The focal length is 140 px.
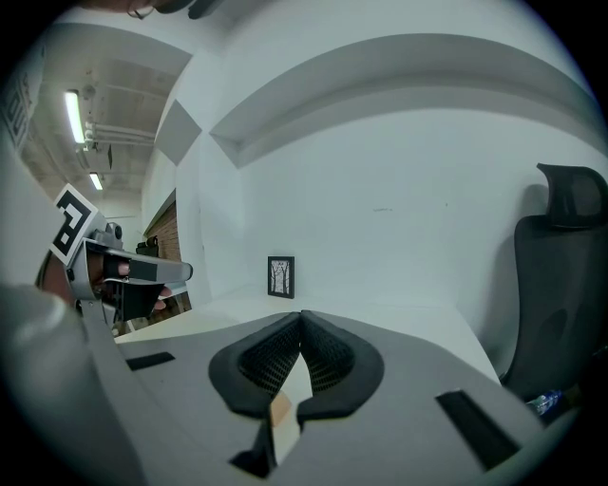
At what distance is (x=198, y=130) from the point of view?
455mm

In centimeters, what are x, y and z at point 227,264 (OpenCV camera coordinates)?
(-31.3, 10.1, 56.6)

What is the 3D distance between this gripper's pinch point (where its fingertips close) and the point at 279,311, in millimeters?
357

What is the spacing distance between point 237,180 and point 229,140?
205 mm

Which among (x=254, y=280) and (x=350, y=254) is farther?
(x=254, y=280)

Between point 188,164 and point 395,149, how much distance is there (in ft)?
2.735

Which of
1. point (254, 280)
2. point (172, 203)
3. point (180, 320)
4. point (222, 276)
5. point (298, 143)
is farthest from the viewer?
point (172, 203)

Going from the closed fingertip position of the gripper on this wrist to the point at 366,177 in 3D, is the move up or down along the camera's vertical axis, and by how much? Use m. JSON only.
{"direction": "up", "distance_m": 0.232}

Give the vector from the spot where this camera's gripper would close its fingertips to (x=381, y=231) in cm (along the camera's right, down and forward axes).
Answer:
(22.4, -7.9, 25.6)

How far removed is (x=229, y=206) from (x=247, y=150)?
10.90 inches

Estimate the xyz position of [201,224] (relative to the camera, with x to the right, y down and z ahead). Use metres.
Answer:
(-0.377, -0.061, 0.480)

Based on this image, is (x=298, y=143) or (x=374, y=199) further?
(x=298, y=143)

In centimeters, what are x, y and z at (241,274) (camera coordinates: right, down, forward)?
(-27.3, 15.7, 62.1)

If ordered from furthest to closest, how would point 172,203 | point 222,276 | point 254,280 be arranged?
1. point 172,203
2. point 254,280
3. point 222,276

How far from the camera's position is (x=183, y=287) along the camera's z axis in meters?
0.736

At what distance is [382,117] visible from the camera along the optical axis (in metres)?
0.313

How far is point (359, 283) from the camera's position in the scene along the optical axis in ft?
1.326

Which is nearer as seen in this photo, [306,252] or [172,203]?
[306,252]

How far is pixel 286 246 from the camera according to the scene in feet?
1.718

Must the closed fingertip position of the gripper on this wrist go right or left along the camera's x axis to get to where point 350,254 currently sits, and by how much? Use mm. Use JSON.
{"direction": "right", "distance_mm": 150}

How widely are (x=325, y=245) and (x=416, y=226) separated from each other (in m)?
0.265

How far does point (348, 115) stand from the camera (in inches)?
14.18

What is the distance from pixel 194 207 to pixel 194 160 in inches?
8.42

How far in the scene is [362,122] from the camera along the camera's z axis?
1.131 ft

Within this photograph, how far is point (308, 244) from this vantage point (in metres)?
0.479

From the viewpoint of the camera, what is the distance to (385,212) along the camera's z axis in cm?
35.3

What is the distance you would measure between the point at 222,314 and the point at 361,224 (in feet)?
1.664
